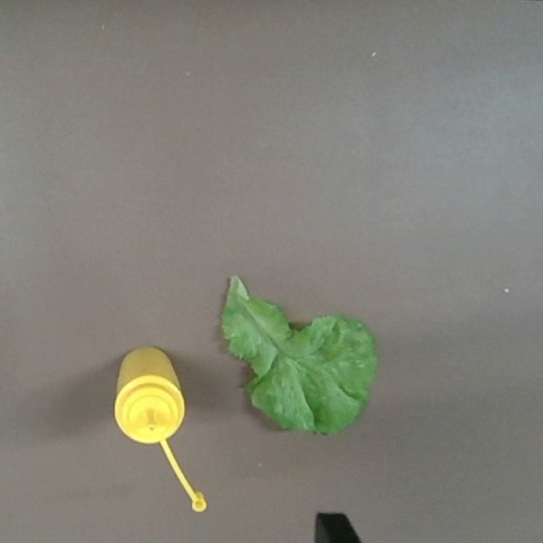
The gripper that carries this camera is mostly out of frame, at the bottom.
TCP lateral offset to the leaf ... 13.6 centimeters to the right
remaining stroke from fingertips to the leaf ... 38.5 centimeters
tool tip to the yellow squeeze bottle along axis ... 24.0 centimeters
